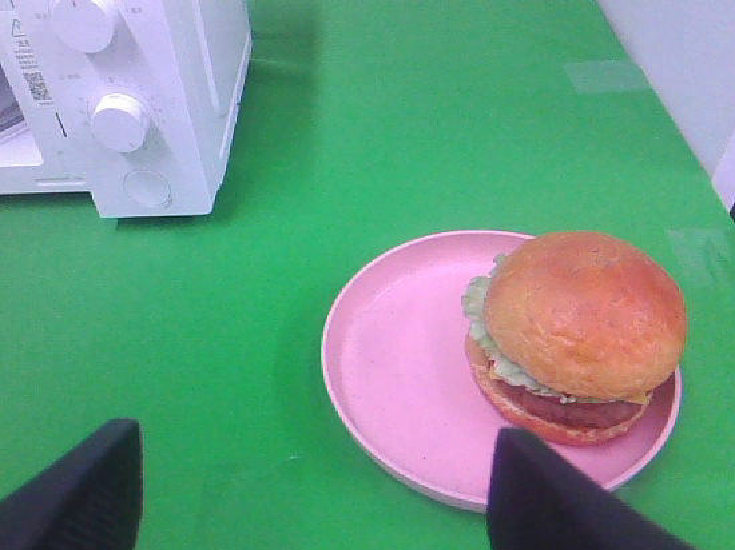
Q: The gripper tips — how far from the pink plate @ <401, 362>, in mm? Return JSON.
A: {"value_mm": 318}
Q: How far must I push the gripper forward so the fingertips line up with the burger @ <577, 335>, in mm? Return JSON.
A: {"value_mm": 202}
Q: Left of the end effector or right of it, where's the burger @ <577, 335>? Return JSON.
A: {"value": "right"}
